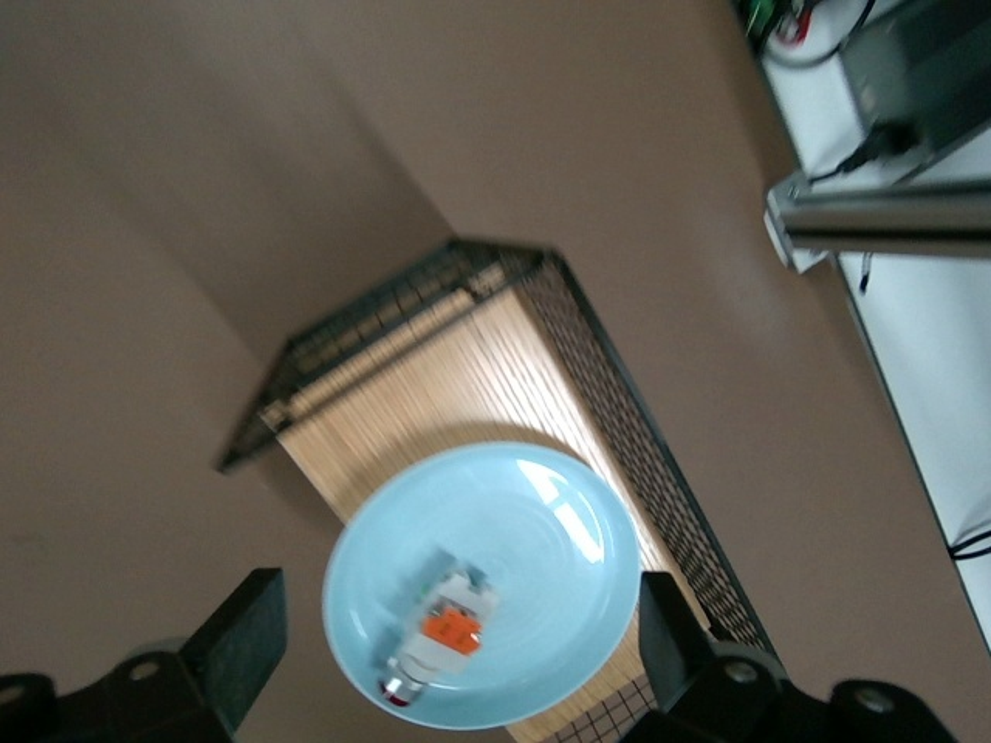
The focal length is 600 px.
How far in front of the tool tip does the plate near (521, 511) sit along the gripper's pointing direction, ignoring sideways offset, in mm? 180
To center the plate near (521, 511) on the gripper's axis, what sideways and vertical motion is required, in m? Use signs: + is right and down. (0.022, 0.031)
